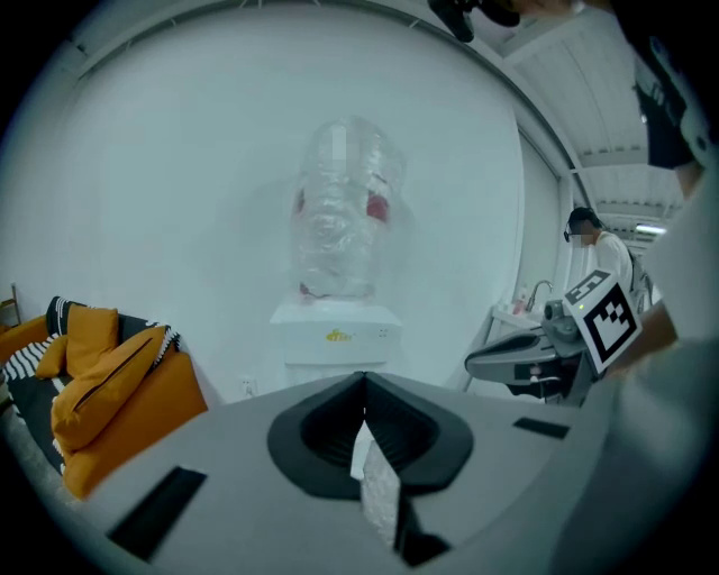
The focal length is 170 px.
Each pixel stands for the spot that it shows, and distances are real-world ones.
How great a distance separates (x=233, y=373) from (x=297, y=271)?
0.599 m

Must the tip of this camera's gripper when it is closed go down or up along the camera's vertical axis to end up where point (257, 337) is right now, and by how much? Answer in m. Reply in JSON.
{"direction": "down", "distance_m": 0.136}

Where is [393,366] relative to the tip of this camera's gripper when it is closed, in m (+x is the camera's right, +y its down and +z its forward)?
(0.155, 0.329, 0.665)

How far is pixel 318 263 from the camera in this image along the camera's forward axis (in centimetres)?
35.6

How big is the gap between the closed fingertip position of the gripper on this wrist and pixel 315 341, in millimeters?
257

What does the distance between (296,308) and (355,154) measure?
14.93 inches

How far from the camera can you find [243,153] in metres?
0.437

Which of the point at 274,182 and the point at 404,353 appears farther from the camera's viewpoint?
the point at 404,353

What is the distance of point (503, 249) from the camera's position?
0.822 m

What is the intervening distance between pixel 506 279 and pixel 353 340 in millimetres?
1079

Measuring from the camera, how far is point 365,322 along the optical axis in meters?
0.358

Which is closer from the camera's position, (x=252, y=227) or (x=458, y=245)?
(x=252, y=227)

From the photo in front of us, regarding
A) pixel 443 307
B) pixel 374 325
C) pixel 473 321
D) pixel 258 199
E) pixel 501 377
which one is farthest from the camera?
pixel 473 321

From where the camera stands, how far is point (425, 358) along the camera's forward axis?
0.816m

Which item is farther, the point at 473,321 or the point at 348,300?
the point at 473,321

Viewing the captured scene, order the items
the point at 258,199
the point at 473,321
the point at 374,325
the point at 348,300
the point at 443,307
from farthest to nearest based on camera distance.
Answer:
the point at 473,321, the point at 443,307, the point at 258,199, the point at 348,300, the point at 374,325

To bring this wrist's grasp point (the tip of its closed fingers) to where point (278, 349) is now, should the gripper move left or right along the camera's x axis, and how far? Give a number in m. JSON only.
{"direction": "left", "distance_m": 0.181}

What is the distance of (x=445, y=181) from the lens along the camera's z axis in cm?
64.8

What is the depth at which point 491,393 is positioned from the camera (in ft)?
2.658

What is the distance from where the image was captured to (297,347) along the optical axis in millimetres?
332

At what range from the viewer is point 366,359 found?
37.7 centimetres

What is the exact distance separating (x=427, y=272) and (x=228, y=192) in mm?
841

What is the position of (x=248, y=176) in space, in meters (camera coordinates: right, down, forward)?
(-0.389, -0.391, 0.464)

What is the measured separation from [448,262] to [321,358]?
0.685 meters

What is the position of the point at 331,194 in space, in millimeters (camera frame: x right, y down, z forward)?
(-59, -196, 323)

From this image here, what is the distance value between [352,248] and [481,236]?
2.576 ft

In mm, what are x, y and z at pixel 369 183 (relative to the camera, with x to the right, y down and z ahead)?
(19, -232, 337)
